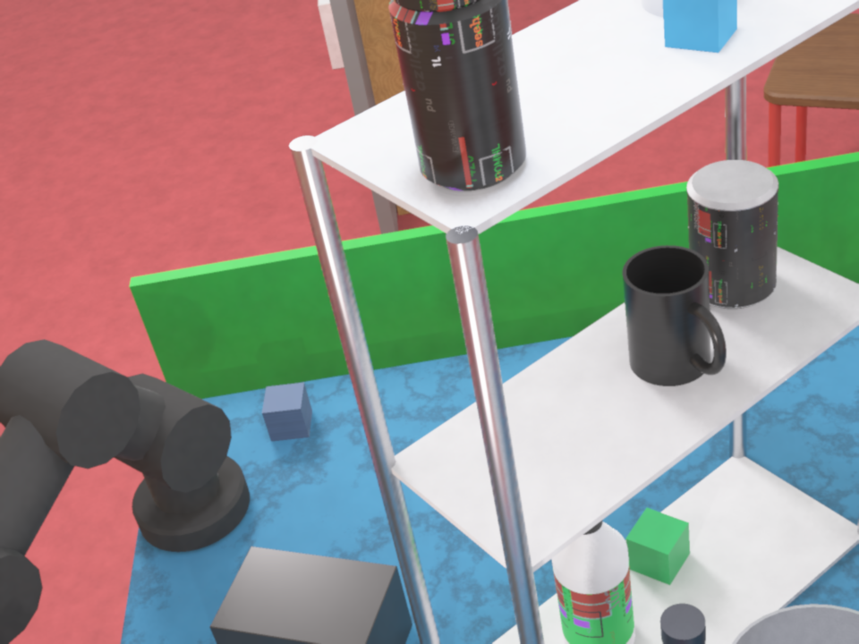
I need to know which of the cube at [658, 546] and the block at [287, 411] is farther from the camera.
block
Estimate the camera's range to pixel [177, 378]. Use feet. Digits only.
5.5
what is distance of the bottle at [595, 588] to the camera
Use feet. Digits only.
3.6
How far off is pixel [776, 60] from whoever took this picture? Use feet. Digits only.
9.5
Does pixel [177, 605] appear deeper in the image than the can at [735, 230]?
yes
